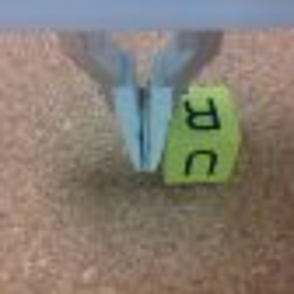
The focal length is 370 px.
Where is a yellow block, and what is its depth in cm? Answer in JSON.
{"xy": [194, 141], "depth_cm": 16.3}
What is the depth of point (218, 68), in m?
0.241
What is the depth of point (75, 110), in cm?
24.2
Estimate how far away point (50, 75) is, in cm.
26.6
